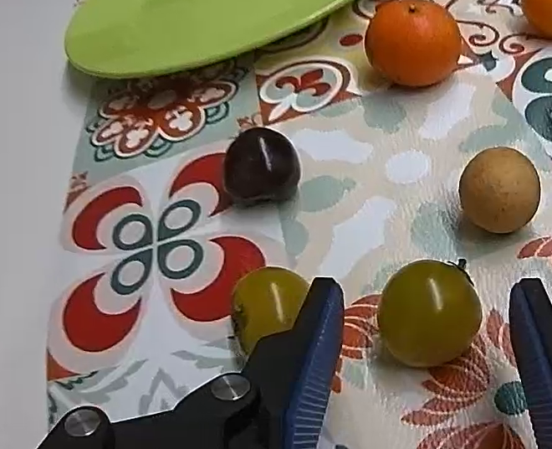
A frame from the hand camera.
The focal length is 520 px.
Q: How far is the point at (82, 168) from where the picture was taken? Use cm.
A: 23.8cm from the camera.
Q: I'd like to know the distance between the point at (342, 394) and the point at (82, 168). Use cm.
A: I get 16.6cm.
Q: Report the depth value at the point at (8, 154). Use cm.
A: 27.1cm or so.
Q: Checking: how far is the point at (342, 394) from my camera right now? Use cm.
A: The depth is 13.9cm.
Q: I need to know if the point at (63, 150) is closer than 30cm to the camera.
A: yes
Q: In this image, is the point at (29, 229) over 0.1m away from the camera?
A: yes
